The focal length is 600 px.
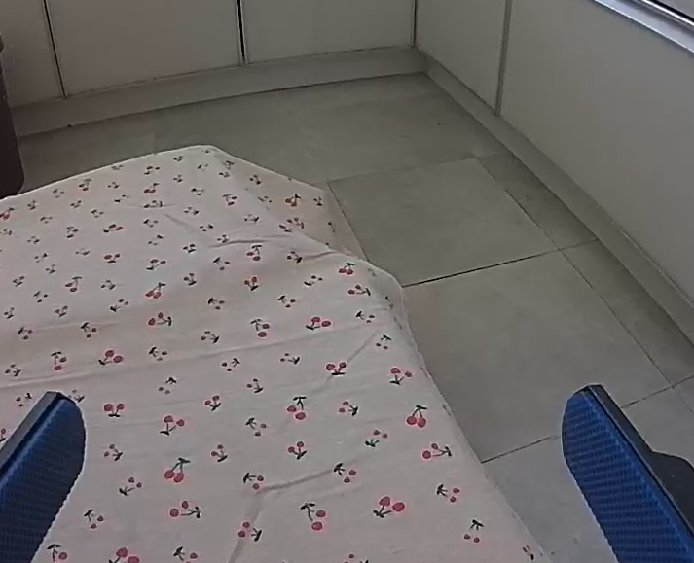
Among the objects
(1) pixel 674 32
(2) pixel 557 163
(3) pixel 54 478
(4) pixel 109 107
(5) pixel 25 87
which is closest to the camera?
(3) pixel 54 478

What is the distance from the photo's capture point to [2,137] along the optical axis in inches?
37.61

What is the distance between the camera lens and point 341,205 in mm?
1001

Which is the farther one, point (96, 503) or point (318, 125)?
point (318, 125)

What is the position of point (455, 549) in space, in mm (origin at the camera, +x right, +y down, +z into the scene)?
(60, 148, 303)

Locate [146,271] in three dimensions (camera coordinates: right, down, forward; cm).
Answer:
(-16.1, -0.6, 46.4)

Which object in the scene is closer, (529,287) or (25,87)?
(529,287)

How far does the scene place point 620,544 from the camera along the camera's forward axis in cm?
8.6

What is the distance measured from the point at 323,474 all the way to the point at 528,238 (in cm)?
68.4

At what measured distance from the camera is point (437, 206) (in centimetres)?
99.8

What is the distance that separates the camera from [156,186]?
21.96 inches

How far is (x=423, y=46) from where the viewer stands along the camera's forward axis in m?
1.30

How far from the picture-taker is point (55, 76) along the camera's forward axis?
111.6 centimetres

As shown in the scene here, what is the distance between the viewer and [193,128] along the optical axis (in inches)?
47.41

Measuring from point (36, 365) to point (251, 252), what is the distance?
19.4 centimetres

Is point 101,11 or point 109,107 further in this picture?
point 109,107

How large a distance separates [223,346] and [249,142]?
819mm

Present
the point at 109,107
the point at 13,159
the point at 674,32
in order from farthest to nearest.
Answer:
1. the point at 109,107
2. the point at 13,159
3. the point at 674,32

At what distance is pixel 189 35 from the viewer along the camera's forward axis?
116.1cm

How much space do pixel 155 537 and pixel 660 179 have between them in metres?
0.70

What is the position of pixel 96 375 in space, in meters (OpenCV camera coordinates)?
(-0.174, 0.068, 0.392)

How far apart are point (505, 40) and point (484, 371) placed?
23.22 inches

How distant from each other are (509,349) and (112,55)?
3.201 feet
